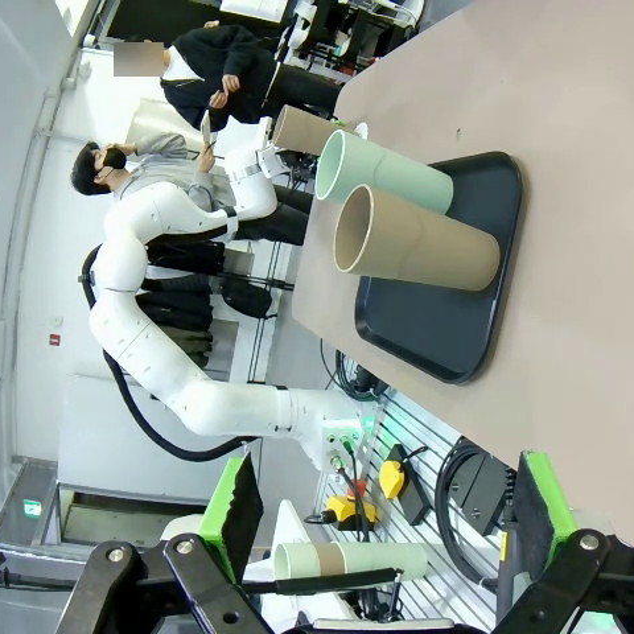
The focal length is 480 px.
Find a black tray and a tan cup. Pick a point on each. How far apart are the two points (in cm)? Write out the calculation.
Black tray: at (435, 326), depth ≈ 58.6 cm
Tan cup: at (391, 238), depth ≈ 42.3 cm
Offset across the image ≈ 9.7 cm
Depth offset = 58.6 - 42.3 = 16.3 cm
Distance = √(offset across the image² + depth offset²) = √(9.7² + 16.3²) = 19.0 cm
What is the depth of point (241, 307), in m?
4.101
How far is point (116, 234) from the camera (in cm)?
91.0
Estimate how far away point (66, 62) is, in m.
3.043
